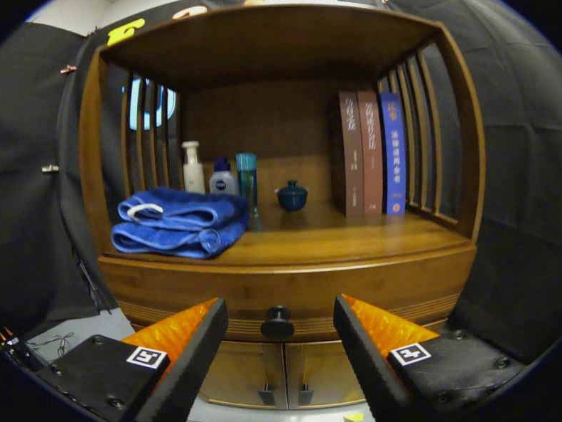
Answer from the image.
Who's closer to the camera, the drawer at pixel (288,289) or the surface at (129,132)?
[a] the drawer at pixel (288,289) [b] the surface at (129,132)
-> [a] the drawer at pixel (288,289)
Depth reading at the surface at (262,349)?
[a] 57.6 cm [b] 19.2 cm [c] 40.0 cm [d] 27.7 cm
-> [d] 27.7 cm
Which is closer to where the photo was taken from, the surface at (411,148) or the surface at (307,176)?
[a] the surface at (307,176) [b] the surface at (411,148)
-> [b] the surface at (411,148)
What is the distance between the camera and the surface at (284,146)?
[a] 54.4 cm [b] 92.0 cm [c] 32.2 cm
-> [a] 54.4 cm
